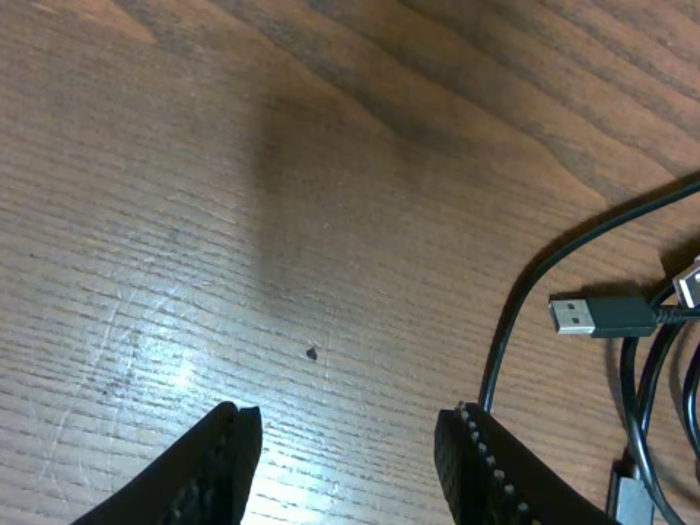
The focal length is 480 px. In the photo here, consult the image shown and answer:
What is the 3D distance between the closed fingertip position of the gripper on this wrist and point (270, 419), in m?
0.080

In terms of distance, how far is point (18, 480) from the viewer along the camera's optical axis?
160mm

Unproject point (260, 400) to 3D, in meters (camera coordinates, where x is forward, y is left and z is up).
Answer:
(0.165, 0.031, -0.048)

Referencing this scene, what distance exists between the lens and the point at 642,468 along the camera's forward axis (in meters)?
0.185

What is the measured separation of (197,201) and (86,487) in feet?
0.353

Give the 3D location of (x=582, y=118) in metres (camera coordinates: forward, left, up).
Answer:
(0.162, -0.080, 0.049)

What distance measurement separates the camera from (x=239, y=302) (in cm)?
15.8

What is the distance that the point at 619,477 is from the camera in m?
0.189

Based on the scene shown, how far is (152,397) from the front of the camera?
0.160 meters

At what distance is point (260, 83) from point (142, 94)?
0.036 metres

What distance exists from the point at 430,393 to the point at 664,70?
5.49 inches

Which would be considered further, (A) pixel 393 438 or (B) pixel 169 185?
(A) pixel 393 438

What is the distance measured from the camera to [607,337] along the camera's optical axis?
0.571 ft

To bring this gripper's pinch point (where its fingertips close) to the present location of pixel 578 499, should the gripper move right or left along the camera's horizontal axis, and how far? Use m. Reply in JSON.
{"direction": "right", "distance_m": 0.030}

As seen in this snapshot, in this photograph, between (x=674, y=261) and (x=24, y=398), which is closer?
(x=24, y=398)

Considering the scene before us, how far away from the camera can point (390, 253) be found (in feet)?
0.531

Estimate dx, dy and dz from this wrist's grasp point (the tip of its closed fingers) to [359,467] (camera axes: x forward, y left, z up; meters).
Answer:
(0.080, -0.004, -0.042)

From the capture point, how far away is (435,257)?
16.4cm

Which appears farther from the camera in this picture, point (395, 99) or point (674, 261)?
point (674, 261)

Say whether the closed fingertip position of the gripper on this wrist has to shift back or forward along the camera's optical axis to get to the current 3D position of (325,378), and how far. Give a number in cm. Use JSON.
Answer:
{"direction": "forward", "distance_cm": 7.2}

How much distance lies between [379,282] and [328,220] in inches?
1.08

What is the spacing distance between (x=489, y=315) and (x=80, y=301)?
0.454ft

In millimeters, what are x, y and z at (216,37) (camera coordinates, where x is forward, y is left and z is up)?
(143, 40, 68)

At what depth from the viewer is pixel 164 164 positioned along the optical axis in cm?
14.8
